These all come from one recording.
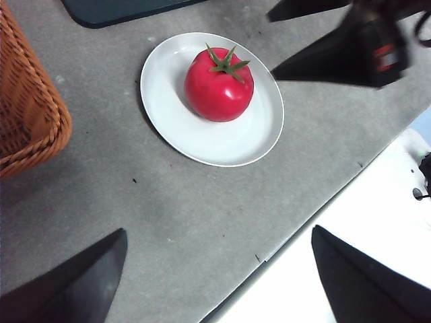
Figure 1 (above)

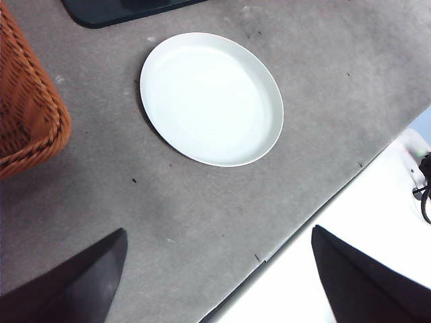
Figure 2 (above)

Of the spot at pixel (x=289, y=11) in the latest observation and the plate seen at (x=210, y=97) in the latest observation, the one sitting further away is the spot at pixel (x=289, y=11) in the latest observation.
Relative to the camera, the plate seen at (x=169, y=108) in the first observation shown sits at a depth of 366 millimetres.
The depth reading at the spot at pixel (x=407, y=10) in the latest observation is 662 millimetres.
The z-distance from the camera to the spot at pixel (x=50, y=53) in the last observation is 340 millimetres.
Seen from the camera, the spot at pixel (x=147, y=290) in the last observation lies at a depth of 292 millimetres.
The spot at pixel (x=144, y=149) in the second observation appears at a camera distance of 340 millimetres.
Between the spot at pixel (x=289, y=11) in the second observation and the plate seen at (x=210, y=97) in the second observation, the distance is 245 millimetres.
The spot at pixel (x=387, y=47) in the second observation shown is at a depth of 582 millimetres.
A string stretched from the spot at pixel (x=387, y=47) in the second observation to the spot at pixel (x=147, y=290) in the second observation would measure 590 millimetres.
